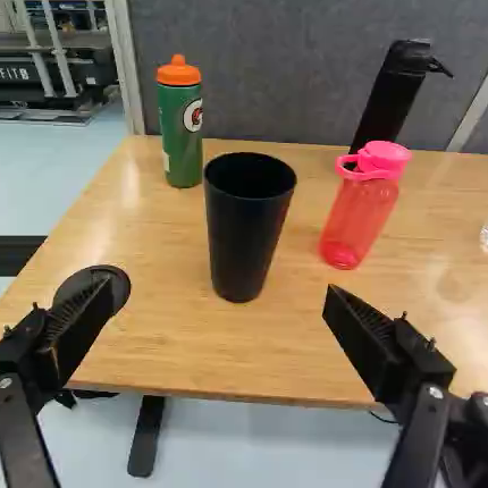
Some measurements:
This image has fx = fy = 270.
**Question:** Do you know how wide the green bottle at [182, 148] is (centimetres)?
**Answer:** 7.3 cm

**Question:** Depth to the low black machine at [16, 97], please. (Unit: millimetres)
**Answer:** 2464 mm

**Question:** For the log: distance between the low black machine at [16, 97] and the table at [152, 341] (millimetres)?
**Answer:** 3103 mm

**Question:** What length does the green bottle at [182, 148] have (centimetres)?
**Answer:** 21.8 cm

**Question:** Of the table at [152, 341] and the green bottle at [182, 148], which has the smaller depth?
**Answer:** the table

